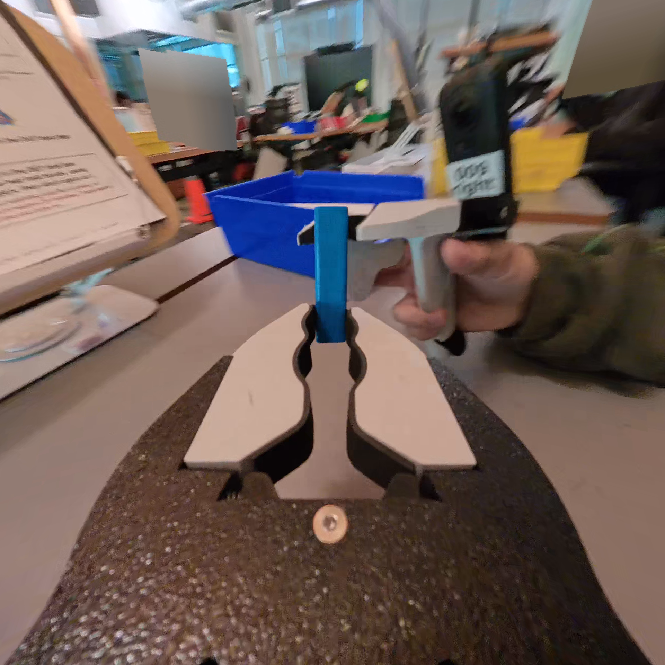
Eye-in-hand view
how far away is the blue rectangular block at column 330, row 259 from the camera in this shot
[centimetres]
12.4
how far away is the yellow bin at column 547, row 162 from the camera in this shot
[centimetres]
59.8
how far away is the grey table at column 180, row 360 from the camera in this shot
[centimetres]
28.8
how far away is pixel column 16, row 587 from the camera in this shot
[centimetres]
15.0
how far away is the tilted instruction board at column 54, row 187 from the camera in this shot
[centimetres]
25.4
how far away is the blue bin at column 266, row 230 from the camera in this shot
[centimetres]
40.0
